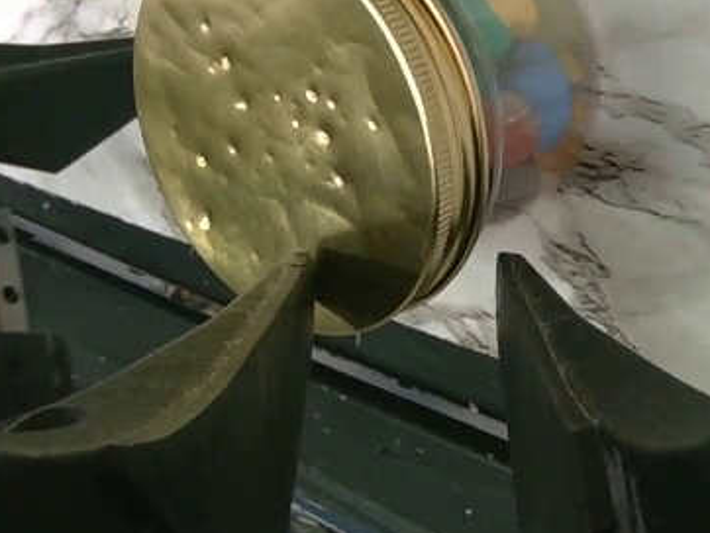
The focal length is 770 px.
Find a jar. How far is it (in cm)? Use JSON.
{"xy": [363, 85], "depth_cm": 12.7}
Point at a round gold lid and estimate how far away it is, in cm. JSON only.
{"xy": [306, 114], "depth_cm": 13.7}
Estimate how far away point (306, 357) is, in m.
0.14
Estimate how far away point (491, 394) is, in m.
0.23
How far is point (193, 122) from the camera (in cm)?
15.7
